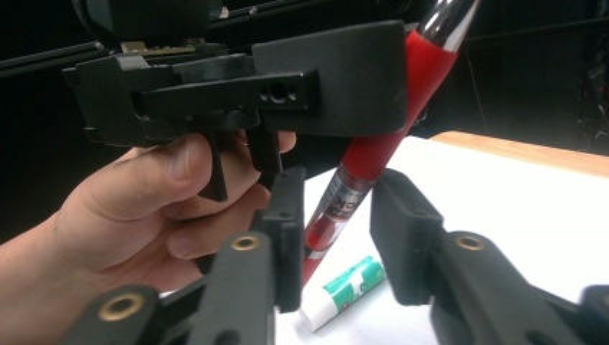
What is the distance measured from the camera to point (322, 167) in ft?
4.243

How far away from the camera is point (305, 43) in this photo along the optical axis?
6.2 centimetres

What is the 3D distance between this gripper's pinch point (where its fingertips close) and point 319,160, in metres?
1.170

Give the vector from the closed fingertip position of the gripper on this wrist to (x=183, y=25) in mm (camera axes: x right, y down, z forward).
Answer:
(-59, -67, 15)

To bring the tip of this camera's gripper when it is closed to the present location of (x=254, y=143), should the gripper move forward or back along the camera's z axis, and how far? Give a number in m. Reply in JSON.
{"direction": "forward", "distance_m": 0.019}

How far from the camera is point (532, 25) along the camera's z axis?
1138 mm

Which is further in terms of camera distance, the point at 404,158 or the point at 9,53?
the point at 9,53

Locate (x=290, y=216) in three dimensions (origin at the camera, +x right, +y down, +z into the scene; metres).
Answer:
(-0.004, 0.011, 0.081)

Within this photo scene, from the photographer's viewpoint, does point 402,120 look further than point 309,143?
No

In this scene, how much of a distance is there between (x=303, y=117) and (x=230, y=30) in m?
1.086

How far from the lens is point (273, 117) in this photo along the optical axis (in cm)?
7.4

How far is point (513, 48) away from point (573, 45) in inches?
8.97

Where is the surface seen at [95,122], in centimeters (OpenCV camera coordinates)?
(-6.8, -1.6, 10.1)

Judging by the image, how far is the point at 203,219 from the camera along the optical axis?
145 mm

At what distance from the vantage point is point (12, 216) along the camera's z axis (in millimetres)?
937

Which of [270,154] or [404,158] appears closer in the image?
[270,154]

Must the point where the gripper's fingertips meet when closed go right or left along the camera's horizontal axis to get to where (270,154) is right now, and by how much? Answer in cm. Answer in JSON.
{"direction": "left", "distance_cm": 2.3}

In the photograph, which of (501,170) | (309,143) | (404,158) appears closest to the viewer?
(501,170)

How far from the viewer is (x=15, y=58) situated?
842 mm

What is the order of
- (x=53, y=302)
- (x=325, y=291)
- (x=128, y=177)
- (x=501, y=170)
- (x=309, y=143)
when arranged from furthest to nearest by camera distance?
(x=309, y=143), (x=501, y=170), (x=325, y=291), (x=53, y=302), (x=128, y=177)

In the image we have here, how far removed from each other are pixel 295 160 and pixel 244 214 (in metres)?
1.089

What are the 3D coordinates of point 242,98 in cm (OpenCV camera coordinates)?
(-1.5, -1.7, 7.2)

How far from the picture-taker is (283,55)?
66mm

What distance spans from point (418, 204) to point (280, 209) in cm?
3.9

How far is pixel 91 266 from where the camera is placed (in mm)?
146

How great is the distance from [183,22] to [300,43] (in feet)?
0.291

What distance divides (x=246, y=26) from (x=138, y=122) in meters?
1.081
